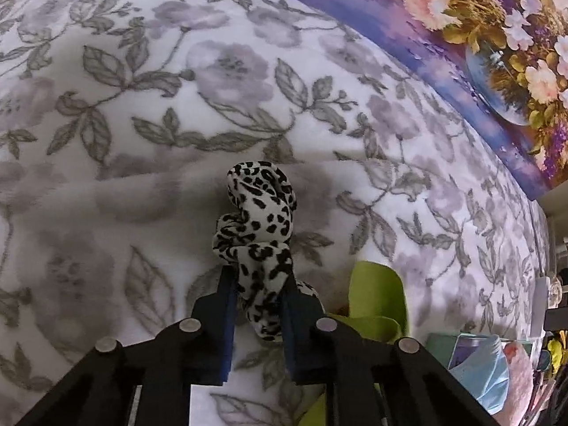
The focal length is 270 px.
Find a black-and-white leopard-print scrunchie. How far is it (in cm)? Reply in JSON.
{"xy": [255, 237], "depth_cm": 12.1}
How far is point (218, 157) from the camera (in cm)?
16.7
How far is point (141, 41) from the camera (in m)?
0.18
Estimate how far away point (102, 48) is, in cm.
16.5
